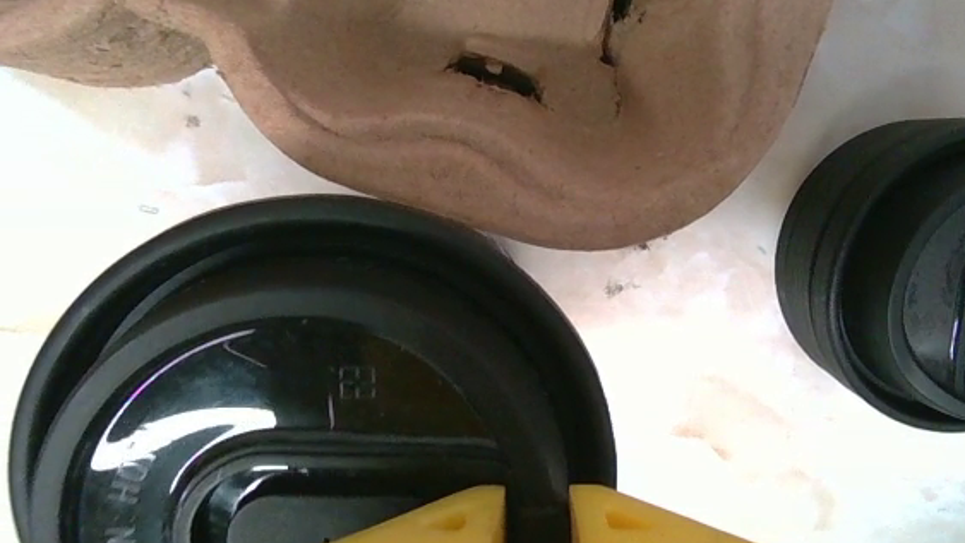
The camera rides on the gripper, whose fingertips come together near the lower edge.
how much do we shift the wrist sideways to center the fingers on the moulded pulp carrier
0.3 inches to the left.

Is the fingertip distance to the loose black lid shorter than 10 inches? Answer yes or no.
Yes.

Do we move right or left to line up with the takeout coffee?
Left.

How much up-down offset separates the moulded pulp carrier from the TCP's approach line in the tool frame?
2.2 inches up.

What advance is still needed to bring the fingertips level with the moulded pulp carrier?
Roughly 3.6 inches.

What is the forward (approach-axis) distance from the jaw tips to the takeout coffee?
Roughly 0.3 inches.

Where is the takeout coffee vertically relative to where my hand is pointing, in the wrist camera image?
0.8 inches up.

